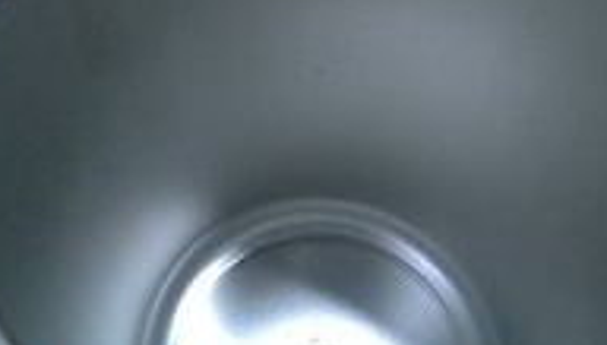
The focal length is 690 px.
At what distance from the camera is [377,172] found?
0.127 metres

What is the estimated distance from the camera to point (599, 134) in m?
0.095

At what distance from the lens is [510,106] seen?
103 mm

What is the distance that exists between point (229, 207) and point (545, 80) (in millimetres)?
61

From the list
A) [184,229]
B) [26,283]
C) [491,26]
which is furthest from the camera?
[184,229]

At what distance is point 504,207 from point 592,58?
30mm

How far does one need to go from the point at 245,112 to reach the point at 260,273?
3.5cm

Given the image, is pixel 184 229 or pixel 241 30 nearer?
pixel 241 30

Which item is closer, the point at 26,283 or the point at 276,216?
the point at 26,283

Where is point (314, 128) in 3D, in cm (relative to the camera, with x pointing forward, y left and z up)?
(12.1, -0.2, 0.8)

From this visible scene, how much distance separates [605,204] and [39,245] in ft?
0.244

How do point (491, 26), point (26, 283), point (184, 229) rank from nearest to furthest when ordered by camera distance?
point (26, 283) → point (491, 26) → point (184, 229)

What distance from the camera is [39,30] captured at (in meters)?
0.078

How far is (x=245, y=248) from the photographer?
135 mm

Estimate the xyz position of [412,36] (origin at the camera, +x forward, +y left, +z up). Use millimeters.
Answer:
(105, -17, 21)

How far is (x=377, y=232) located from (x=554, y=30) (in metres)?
0.056

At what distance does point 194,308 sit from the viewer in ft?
0.418

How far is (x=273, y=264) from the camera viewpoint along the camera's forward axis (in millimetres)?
135

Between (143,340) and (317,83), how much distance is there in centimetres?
5.1

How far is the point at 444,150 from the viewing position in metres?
0.118

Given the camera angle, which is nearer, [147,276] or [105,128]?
[105,128]

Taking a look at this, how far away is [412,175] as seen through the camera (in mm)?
125

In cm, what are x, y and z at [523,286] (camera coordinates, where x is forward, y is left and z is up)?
(11.3, -3.5, -1.8)
